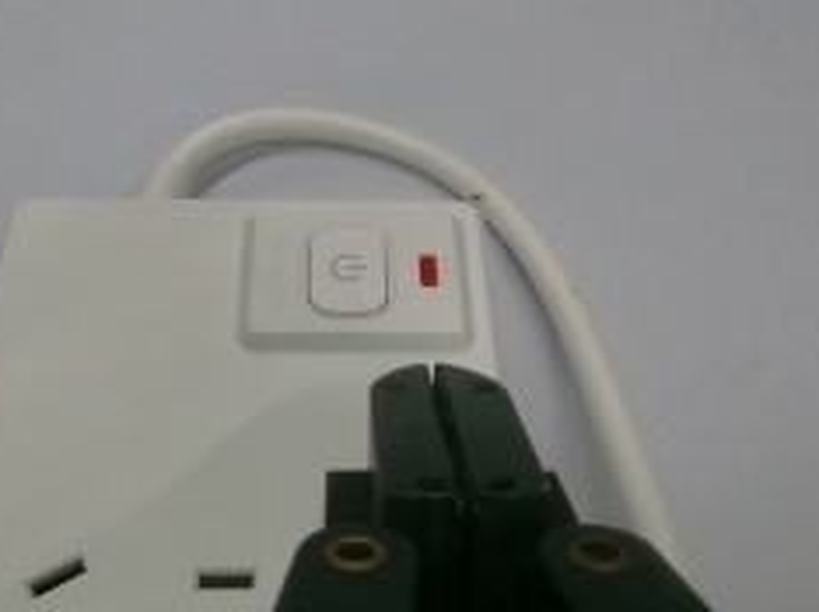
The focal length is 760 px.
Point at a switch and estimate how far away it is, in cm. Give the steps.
Position in the image: (344, 250)
Opposite edges: (309, 272), (386, 272)
Size in pixels = 386 − 309 = 77 px
Real size ≈ 1.3 cm
Depth = focal length × real size / size in pixels = 760 × 1.3 / 77 = 12.8 cm
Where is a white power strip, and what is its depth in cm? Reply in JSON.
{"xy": [201, 323], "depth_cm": 12.4}
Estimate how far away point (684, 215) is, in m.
0.173
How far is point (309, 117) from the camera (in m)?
0.172
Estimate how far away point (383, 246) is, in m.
0.131
